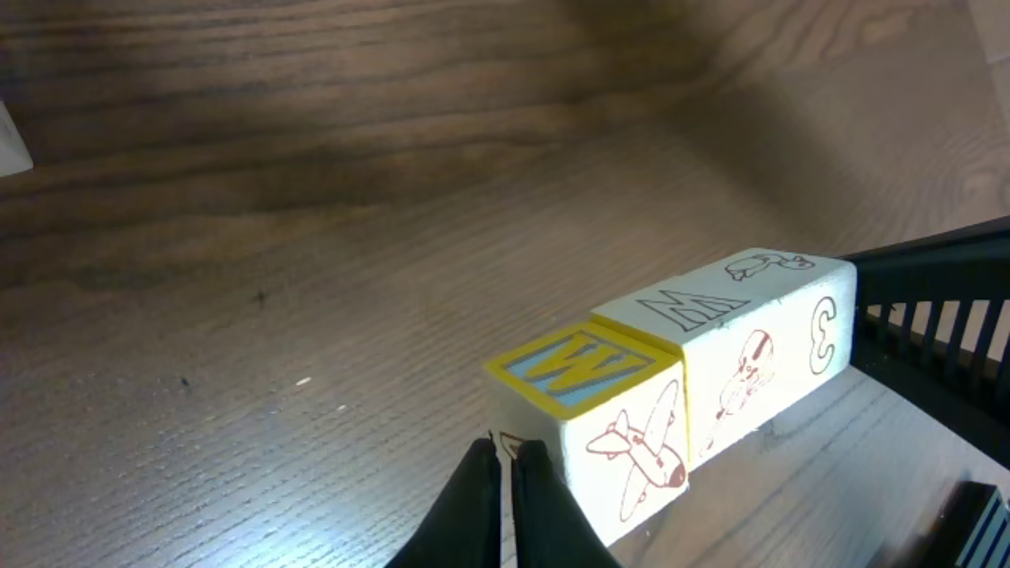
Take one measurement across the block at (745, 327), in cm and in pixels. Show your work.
Physical size: about 3.7 cm
Endpoints: (706, 267), (793, 401)
Size in pixels = sqrt((793 - 706)^2 + (401 - 267)^2) = 160 px
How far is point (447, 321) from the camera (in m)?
0.23
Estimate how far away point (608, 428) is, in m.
0.09
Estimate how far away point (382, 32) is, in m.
0.23
